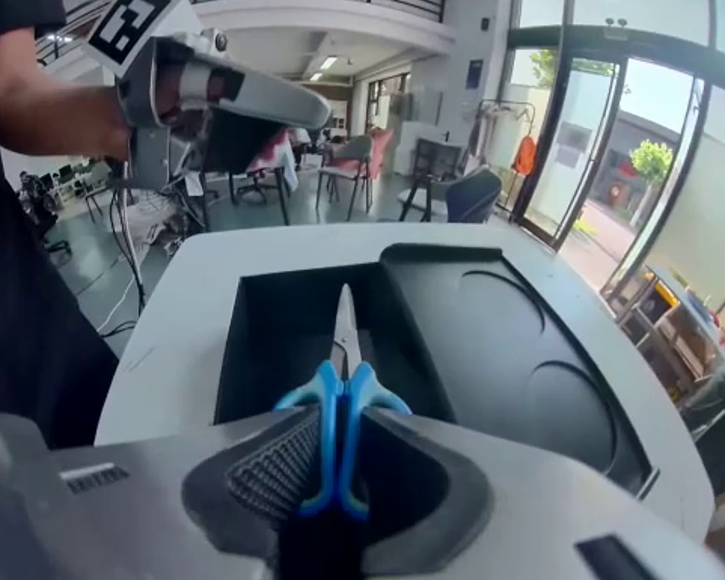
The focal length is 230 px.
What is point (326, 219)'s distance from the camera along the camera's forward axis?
2395mm

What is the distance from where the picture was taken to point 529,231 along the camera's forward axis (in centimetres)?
281.0

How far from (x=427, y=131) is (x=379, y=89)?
176.5cm

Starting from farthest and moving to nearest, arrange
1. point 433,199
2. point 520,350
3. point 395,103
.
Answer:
point 395,103 → point 433,199 → point 520,350

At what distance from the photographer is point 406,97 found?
3.760 meters

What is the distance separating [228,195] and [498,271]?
10.957 ft

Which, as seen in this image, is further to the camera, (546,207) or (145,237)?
(546,207)

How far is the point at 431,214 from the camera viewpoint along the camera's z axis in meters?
1.521

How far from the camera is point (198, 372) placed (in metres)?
0.175

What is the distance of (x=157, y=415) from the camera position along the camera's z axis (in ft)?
0.452

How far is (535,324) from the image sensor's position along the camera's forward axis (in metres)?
0.177

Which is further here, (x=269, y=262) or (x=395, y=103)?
(x=395, y=103)

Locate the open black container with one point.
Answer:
[269, 345]

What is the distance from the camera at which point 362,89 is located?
162.28 inches

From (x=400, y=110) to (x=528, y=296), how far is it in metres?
5.394

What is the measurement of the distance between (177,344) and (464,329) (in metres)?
0.276

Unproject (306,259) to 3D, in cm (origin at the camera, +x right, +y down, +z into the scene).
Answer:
(-8.3, -4.6, 33.2)

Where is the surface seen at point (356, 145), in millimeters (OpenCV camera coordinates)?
(-44, -1511, 2142)
